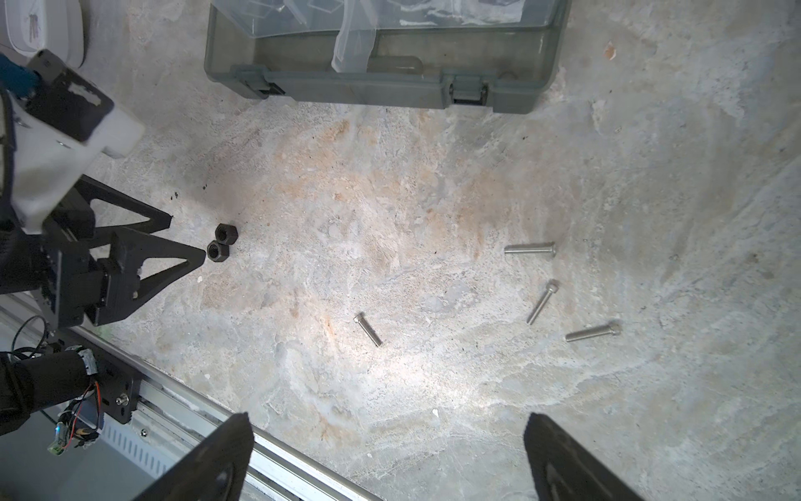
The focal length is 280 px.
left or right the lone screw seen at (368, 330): left
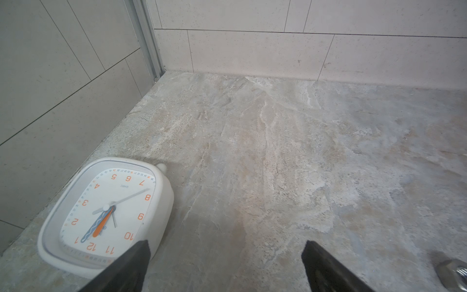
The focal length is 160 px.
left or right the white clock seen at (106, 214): left
